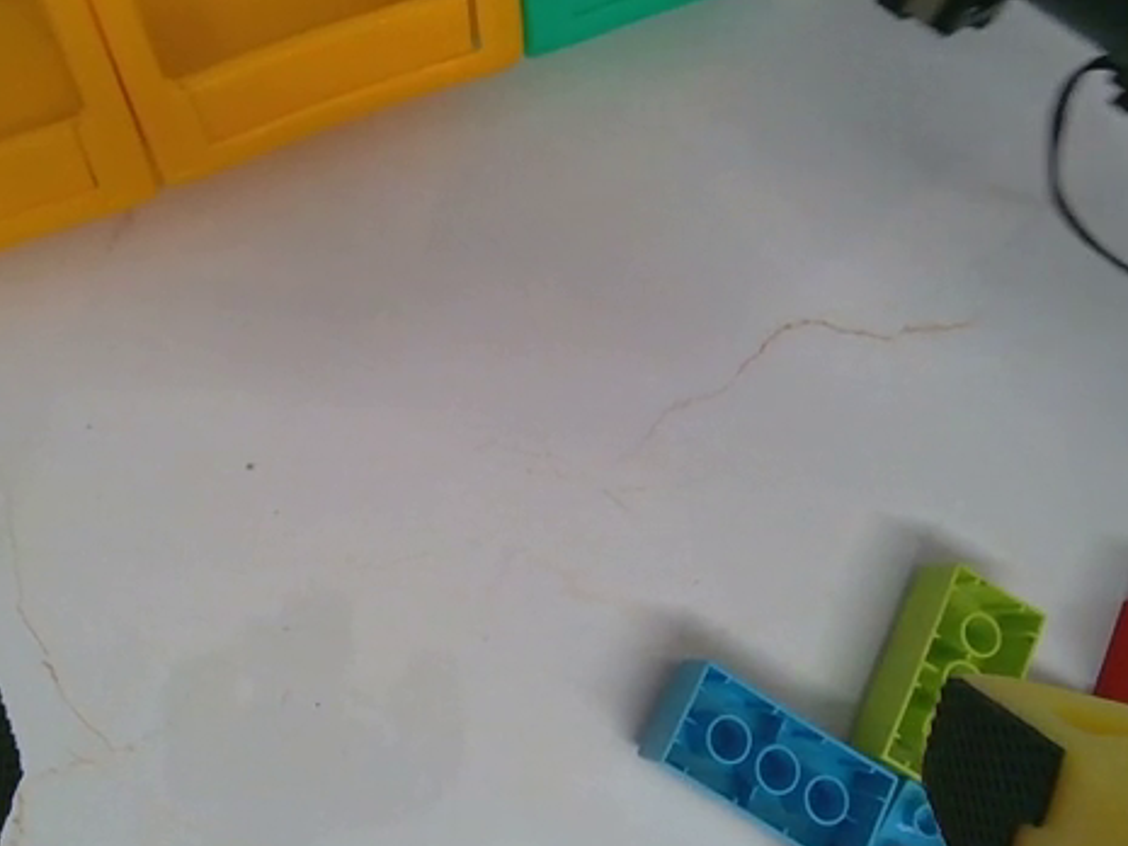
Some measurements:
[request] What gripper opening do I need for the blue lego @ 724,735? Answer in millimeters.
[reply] roughly 30 millimeters
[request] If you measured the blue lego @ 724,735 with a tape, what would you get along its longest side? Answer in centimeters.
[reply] roughly 6.6 centimeters
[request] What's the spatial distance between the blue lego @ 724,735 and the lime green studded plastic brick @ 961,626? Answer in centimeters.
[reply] roughly 8.1 centimeters
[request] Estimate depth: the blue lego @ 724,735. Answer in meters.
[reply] roughly 0.268 meters
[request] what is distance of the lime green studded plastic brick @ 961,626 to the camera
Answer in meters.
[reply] roughly 0.282 meters
